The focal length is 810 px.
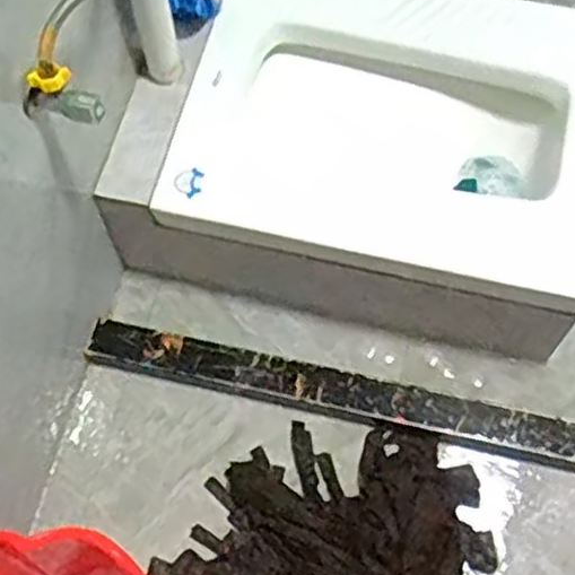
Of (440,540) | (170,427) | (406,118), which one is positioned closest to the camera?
(440,540)

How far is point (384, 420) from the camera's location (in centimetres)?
115.9

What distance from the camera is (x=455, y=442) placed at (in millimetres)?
1140

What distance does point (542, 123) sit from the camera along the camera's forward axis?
1262 millimetres

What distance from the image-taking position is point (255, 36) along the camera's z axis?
4.224ft

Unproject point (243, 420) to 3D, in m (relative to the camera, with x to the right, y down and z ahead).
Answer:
(-0.065, 0.196, 1.188)

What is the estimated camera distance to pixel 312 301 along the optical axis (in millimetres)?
1261

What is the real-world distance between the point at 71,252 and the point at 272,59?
1.463ft

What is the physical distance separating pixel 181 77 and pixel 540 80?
1.752 feet

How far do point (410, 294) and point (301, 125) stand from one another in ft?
1.136

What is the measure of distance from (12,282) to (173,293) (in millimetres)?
329

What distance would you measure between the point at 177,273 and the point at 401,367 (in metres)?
0.384

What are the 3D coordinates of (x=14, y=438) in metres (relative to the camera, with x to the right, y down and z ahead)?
(-0.364, 0.202, 1.082)

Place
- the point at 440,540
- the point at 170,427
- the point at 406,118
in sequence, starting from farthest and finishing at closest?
the point at 406,118 → the point at 170,427 → the point at 440,540

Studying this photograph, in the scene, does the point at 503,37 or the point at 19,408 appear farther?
the point at 503,37

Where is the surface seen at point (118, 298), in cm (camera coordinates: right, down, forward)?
(-26.8, 1.9, 129.5)

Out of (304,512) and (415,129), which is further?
(415,129)

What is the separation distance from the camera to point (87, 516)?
114.0 centimetres

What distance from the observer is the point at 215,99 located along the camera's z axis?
1284 millimetres

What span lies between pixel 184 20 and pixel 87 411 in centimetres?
59.0

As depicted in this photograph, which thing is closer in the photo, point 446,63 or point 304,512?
point 304,512

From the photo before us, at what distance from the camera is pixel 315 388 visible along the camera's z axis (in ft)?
3.867

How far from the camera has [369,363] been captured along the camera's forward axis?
49.27 inches
